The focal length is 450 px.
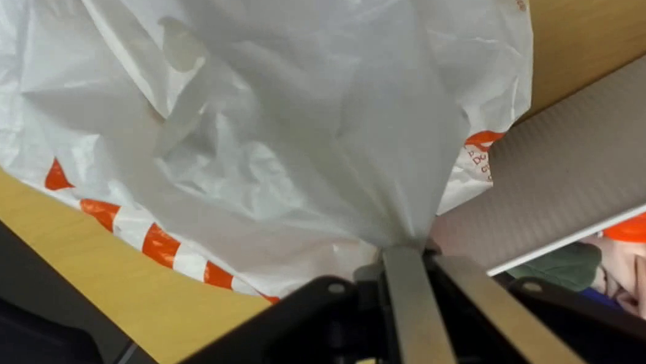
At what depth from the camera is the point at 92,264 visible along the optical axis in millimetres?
539

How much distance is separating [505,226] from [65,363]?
28.11 inches

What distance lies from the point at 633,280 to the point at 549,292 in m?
0.318

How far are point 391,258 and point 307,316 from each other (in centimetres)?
4.5

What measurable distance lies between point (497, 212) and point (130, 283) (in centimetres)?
44.0

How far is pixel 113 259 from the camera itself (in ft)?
1.738

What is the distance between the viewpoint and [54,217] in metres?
0.505

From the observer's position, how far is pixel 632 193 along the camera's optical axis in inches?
10.09

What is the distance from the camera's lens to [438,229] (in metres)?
0.352

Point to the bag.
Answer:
[270,125]

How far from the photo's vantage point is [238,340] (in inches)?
3.71

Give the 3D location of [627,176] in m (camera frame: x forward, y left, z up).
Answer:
(0.270, -0.182, 0.003)

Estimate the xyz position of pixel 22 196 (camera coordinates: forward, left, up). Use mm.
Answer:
(492, 330, -16)

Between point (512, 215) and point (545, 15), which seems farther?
point (545, 15)

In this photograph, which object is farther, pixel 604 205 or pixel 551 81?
pixel 551 81

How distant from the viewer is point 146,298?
562 millimetres

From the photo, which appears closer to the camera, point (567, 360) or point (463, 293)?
point (567, 360)

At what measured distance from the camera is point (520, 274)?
1.092 feet
